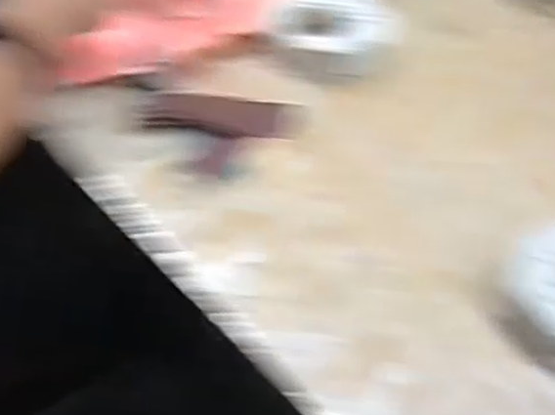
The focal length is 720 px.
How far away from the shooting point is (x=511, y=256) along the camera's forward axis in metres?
0.522

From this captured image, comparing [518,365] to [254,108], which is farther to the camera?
[254,108]

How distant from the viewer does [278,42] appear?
71.9cm

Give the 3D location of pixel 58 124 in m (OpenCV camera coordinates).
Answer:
(-0.191, -0.072, 0.624)

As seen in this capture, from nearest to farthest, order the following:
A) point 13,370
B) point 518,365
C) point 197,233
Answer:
point 518,365
point 197,233
point 13,370

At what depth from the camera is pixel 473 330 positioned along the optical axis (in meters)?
0.505

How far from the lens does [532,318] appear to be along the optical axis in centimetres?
49.7

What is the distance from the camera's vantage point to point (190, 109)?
670mm

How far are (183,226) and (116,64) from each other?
0.649 ft

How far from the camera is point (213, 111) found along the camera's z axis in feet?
2.204

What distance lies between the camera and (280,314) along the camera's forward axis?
0.522m

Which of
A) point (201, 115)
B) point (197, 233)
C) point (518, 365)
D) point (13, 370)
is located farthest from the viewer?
point (13, 370)

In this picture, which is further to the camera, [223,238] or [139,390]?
[139,390]

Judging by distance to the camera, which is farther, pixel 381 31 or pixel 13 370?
pixel 13 370

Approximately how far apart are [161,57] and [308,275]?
28.0 cm

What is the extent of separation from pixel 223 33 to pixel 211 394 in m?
0.556

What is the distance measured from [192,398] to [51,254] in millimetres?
291

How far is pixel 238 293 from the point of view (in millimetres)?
540

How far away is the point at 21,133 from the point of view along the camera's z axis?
0.609 meters

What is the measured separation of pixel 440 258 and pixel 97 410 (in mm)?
641

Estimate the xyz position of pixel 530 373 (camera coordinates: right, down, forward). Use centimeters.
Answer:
(17.1, 11.2, 49.0)

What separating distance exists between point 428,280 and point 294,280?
10.0 cm

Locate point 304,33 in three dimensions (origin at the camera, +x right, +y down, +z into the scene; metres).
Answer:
(0.027, -0.174, 0.724)
